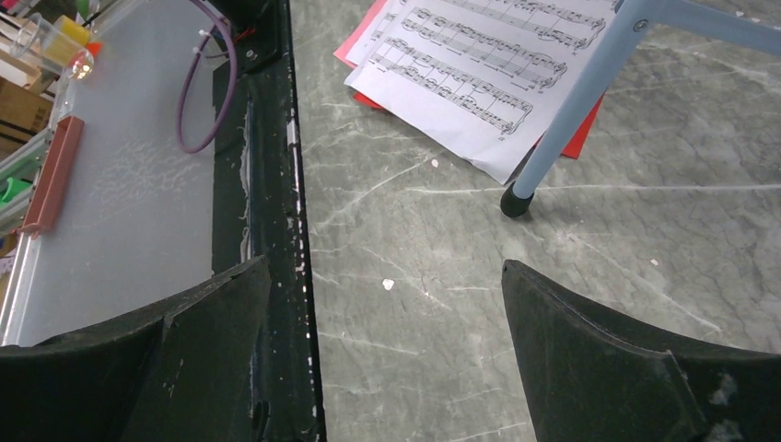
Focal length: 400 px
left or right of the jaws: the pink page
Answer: left
